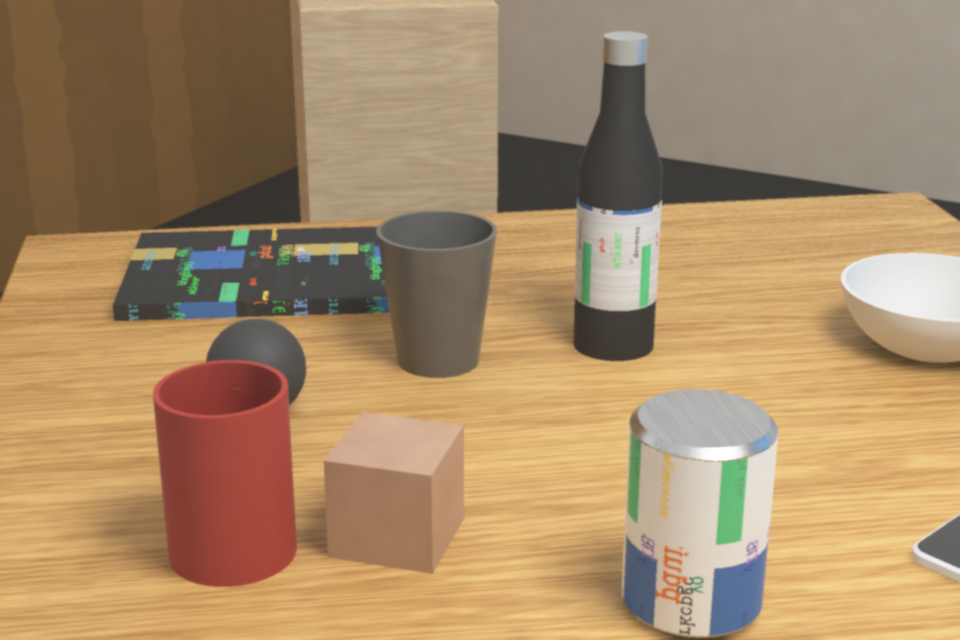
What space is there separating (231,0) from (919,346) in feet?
11.377

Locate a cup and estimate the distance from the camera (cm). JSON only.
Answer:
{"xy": [437, 288], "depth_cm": 99.5}

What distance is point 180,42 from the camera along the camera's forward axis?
4044 millimetres

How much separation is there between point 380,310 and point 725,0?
354.6 centimetres

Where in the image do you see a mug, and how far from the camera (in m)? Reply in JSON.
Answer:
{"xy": [226, 472], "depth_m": 0.760}

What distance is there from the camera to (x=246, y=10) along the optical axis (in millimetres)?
4269

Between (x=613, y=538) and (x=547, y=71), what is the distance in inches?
162.07

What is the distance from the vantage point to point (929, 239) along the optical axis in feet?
4.263

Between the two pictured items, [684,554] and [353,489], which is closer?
[684,554]

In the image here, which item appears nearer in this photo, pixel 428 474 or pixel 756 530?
pixel 756 530

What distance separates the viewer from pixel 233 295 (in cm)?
114.0

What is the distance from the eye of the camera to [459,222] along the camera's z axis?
1.054 m

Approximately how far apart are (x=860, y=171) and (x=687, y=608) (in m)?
3.883

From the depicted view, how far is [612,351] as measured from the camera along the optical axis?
1.055 metres

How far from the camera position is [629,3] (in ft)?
15.118

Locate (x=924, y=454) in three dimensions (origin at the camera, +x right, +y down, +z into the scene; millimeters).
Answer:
(283, 86, 927)

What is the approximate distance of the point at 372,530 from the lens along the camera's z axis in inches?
31.45

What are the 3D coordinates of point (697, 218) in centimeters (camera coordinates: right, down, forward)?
(20.2, -9.4, 135.2)

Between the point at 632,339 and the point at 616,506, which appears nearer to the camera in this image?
the point at 616,506
